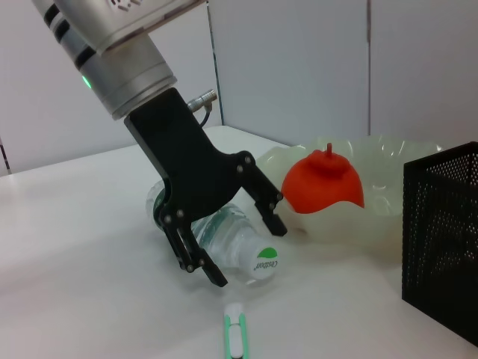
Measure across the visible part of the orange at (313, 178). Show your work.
True size ≈ 7.6 cm
Edges: (283, 182), (357, 174)
Size in pixels = √((357 - 283)² + (182 - 174)²) = 74 px
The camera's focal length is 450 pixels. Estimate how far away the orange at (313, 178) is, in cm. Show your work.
Distance from the camera = focal length · true size / size in pixels = 450 · 7.6 / 74 = 46.2 cm
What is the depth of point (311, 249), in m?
0.427
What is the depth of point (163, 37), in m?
0.811
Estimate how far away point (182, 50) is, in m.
0.834
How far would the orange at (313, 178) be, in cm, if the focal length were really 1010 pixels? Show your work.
Distance from the camera = focal length · true size / size in pixels = 1010 · 7.6 / 74 = 103.7 cm
